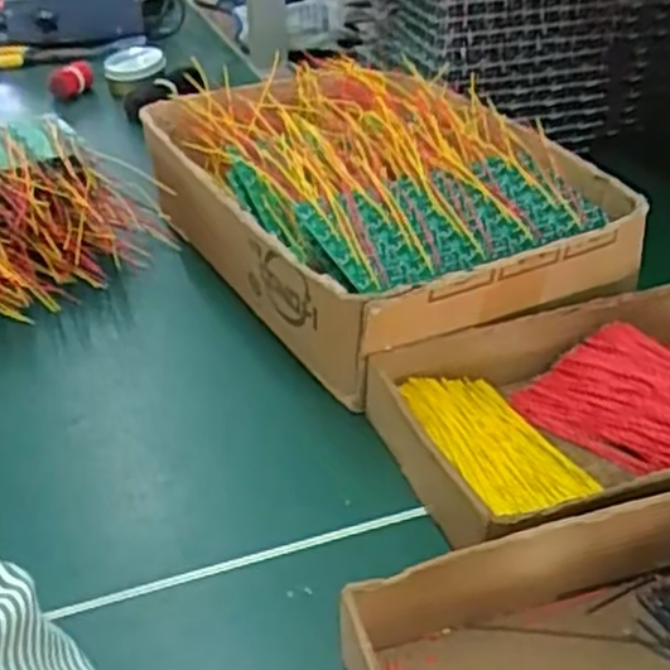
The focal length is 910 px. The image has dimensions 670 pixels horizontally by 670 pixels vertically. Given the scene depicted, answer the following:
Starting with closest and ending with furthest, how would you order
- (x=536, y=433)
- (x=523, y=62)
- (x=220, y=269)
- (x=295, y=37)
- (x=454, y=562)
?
(x=454, y=562), (x=536, y=433), (x=220, y=269), (x=523, y=62), (x=295, y=37)

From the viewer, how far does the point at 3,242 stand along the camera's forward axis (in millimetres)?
669

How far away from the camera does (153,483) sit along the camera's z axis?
507mm

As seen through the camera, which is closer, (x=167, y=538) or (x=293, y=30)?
(x=167, y=538)

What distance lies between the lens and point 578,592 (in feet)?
1.358

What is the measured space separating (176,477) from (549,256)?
248 millimetres

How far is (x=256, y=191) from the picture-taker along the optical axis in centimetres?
65.5

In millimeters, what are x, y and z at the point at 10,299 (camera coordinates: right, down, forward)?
(-229, -25, 650)

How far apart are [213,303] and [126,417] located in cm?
13.8

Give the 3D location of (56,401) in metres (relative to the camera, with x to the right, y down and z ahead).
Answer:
(-0.175, 0.042, 0.578)

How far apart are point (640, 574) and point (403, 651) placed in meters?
0.118

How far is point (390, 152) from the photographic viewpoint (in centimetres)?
64.4

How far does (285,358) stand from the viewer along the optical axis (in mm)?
592

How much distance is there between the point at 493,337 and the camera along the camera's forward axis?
54.0 centimetres

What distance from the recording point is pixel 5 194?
669 mm

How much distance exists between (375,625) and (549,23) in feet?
1.969

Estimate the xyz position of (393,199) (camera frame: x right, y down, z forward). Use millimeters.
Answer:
(37, -86, 583)

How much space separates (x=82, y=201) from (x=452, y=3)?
34.7 cm

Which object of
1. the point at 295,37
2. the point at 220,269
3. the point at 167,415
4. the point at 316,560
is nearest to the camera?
the point at 316,560

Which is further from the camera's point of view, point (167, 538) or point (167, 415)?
point (167, 415)

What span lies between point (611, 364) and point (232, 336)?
0.826 feet

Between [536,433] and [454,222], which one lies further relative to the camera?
[454,222]

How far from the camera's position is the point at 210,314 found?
2.160 feet
